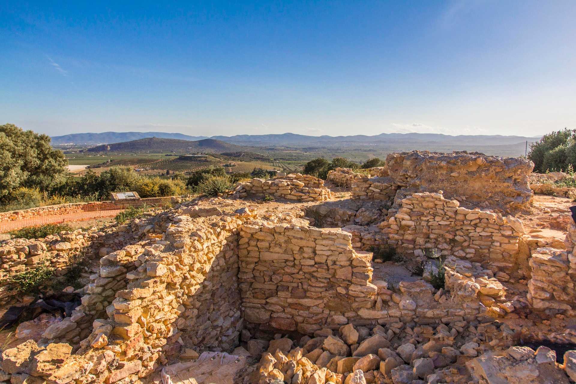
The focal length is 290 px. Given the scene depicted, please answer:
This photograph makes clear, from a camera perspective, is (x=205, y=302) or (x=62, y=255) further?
(x=62, y=255)

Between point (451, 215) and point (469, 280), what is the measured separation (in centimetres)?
196

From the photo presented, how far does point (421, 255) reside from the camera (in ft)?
22.0

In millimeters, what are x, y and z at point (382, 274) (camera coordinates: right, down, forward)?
(2051, 1779, 6266)

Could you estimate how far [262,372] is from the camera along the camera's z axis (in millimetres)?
3773

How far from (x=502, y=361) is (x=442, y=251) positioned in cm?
369

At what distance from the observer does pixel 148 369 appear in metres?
3.67

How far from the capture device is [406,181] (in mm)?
9742

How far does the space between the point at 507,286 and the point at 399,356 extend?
3.10 meters

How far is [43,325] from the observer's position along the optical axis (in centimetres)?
549

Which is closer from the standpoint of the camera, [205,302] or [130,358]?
[130,358]

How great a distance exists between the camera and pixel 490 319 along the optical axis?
478 cm

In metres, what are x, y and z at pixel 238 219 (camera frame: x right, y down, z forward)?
(-1.00, 0.54, 5.80)

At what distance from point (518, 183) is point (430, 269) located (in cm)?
503

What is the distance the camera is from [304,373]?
379 centimetres

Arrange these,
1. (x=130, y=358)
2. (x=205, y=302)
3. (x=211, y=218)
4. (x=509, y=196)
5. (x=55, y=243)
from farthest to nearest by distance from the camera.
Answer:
(x=509, y=196) > (x=55, y=243) > (x=211, y=218) > (x=205, y=302) > (x=130, y=358)

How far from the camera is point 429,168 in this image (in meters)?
9.16

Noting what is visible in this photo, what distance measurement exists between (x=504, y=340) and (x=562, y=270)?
5.56 ft

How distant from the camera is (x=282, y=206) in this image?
30.6 feet

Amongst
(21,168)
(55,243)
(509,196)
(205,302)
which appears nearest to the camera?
(205,302)

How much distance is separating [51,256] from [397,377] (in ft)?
25.7

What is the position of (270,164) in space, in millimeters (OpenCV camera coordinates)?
(-4824, -7337, 78375)

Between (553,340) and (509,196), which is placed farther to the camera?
(509,196)
